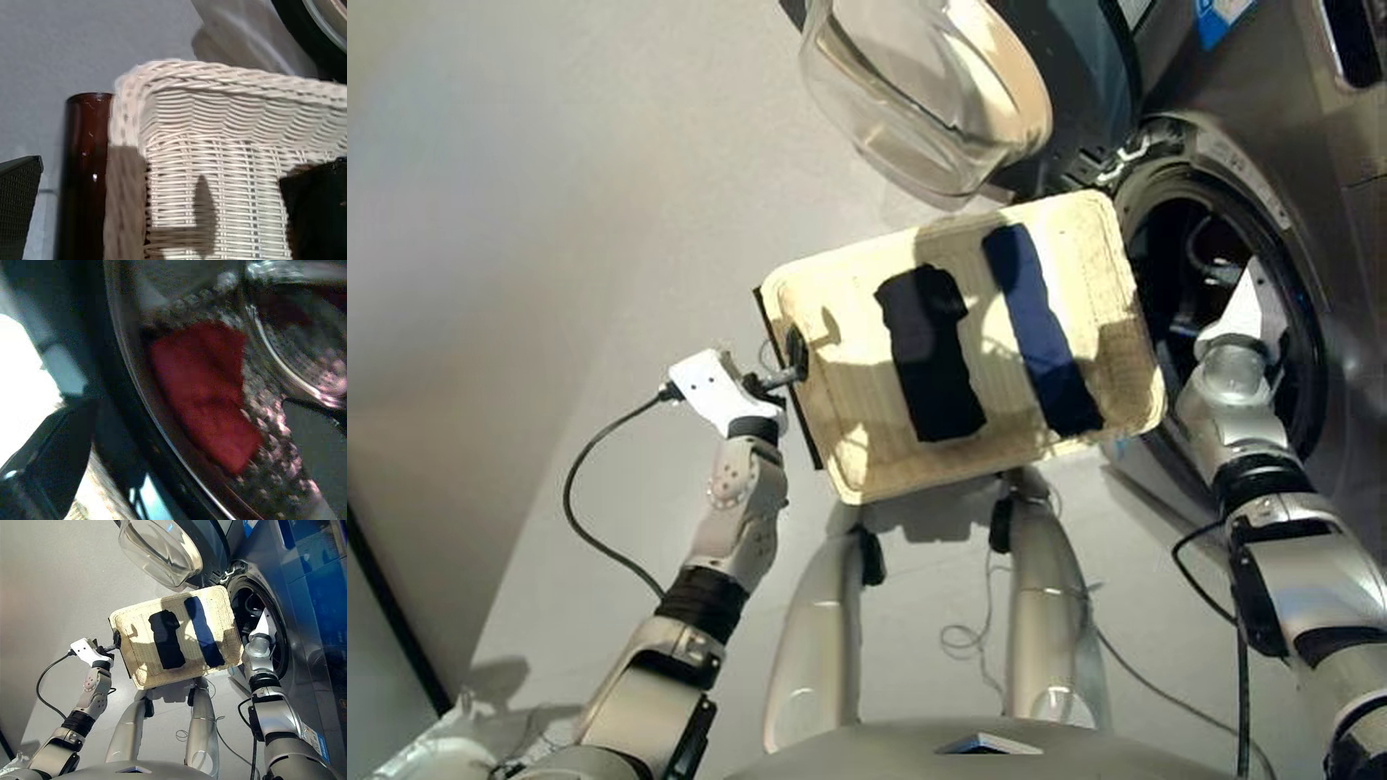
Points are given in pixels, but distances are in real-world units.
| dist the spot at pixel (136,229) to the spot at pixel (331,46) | 277 millimeters |
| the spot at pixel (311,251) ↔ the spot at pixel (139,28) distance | 506 millimeters |
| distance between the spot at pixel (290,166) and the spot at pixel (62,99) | 420 millimeters |
